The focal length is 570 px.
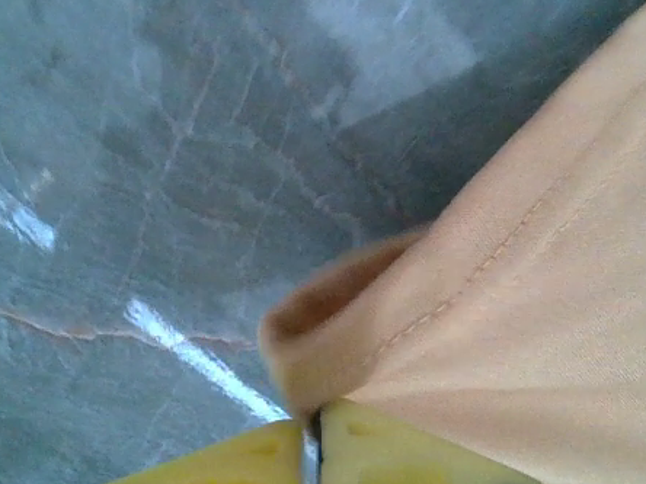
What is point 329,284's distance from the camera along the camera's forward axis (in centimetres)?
12.4

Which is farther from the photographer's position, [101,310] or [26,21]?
[101,310]

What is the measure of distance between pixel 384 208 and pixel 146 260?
52 mm

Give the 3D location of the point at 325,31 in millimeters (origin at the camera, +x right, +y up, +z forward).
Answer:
(0, 40, 108)

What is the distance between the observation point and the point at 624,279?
0.133 meters

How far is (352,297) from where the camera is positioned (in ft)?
0.408

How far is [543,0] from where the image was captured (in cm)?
11.2

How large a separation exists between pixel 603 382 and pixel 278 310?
3.21 inches

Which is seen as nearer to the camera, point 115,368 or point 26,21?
point 26,21

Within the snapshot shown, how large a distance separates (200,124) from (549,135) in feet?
0.234

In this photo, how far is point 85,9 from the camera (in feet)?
0.327

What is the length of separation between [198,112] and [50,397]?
72 millimetres

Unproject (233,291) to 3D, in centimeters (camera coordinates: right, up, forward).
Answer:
(-2.0, -1.1, 12.4)

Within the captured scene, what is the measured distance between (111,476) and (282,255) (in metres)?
0.069

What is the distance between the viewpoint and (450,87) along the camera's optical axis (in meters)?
0.116

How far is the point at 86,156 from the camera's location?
10.9cm

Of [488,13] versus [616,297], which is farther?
[616,297]

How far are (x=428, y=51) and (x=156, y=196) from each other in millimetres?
62

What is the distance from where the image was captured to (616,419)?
0.146 metres

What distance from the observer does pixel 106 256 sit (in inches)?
4.60

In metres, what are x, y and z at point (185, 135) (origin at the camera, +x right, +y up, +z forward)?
(-0.027, 0.021, 0.111)
